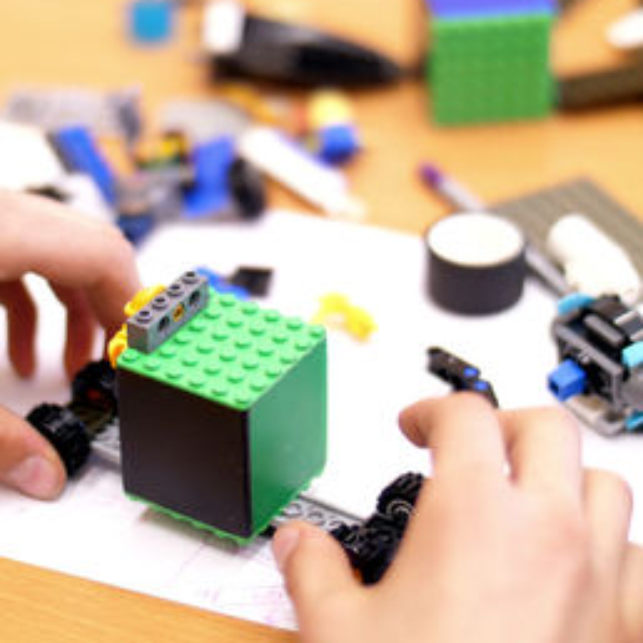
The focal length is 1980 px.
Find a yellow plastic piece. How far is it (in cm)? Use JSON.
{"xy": [130, 312], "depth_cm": 63.8}
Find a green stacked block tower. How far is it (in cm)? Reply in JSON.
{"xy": [220, 407], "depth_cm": 60.9}
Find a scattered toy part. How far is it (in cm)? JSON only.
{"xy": [611, 223], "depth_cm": 77.6}
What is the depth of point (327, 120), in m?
0.837
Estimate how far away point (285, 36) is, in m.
0.880
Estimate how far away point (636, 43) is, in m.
0.888
